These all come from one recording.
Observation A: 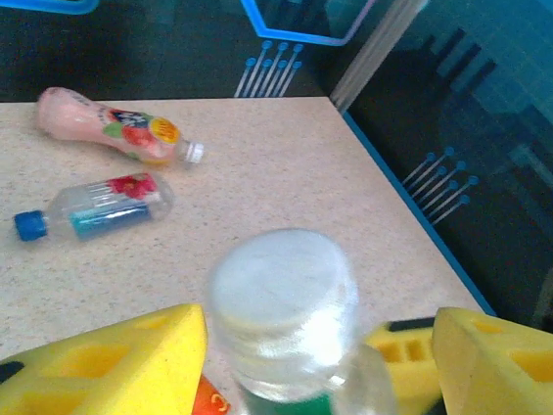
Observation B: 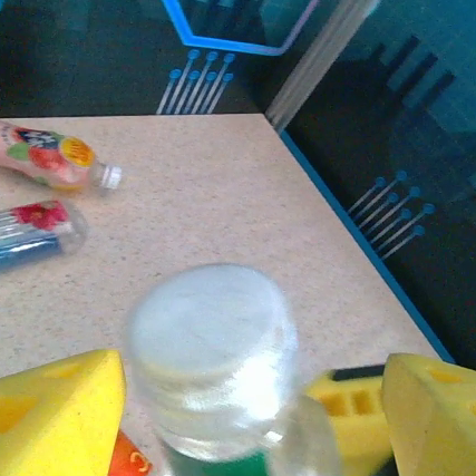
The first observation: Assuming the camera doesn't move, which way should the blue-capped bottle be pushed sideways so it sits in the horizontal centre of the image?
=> right
